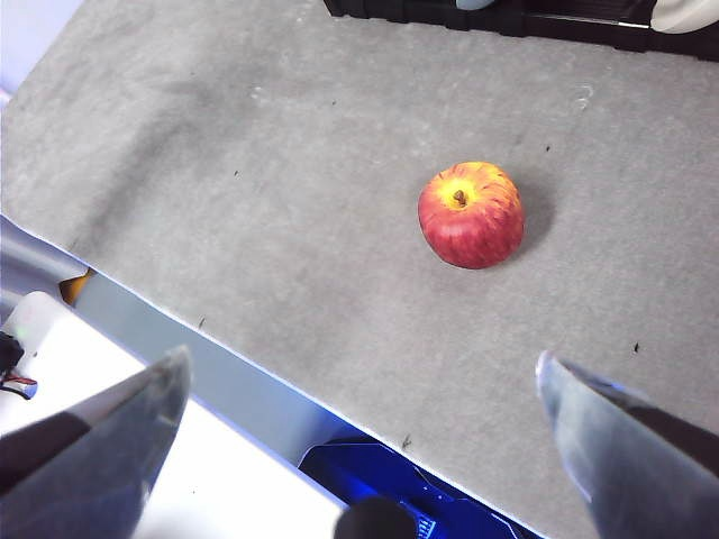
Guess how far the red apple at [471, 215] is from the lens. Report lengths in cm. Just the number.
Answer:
33.1
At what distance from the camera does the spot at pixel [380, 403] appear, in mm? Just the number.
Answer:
372
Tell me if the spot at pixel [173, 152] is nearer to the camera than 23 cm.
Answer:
No
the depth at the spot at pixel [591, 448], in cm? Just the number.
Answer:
10.7
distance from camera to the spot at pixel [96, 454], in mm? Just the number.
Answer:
89
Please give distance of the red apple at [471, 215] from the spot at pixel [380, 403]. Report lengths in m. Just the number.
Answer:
0.152
